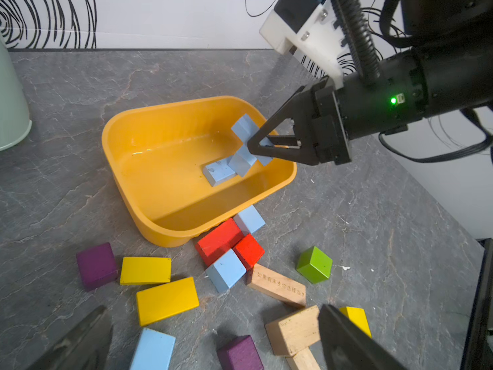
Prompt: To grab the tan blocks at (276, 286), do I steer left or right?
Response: right

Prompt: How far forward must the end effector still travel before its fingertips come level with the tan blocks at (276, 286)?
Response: 12.7 centimetres

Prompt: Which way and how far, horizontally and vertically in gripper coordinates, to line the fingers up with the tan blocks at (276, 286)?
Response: right: 7.6 centimetres / down: 14.0 centimetres

